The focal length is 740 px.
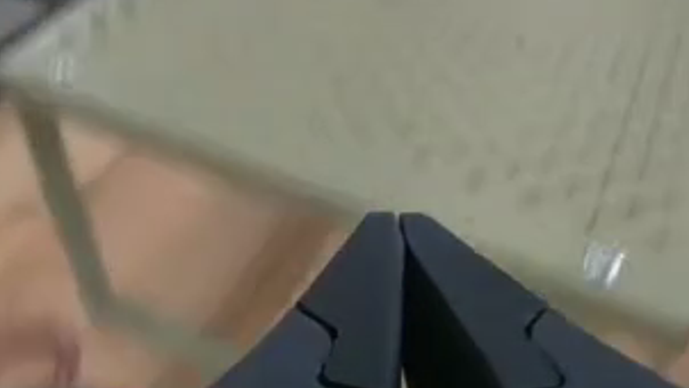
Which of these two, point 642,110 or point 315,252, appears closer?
point 642,110

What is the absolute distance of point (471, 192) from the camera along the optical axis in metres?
0.20

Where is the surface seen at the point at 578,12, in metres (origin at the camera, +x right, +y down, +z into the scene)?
(0.084, -0.065, 0.262)

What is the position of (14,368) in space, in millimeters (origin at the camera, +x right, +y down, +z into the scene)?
(-141, 74, 321)

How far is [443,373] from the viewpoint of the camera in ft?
0.26

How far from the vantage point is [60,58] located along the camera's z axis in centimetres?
24.2

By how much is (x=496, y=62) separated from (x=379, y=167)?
0.207 ft

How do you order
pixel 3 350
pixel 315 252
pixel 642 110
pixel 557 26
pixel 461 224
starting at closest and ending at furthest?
pixel 461 224 → pixel 642 110 → pixel 557 26 → pixel 3 350 → pixel 315 252

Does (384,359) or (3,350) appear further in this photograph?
(3,350)

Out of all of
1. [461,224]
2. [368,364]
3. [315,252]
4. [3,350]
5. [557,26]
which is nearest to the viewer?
[368,364]

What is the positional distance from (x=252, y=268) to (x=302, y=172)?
0.530 feet

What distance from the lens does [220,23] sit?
0.25 metres

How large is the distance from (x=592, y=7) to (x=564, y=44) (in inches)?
1.12

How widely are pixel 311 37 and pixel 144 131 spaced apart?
66mm

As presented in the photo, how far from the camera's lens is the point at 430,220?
10.5 cm

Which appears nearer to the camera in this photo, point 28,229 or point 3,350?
point 3,350

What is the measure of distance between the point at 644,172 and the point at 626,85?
1.54 inches

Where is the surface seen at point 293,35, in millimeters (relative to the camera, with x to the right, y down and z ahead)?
(-18, -54, 249)

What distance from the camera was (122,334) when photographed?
0.33 metres

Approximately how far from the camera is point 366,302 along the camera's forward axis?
0.08 m

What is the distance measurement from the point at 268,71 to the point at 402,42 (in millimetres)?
47

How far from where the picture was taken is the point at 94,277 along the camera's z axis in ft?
1.08

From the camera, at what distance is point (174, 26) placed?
9.95 inches
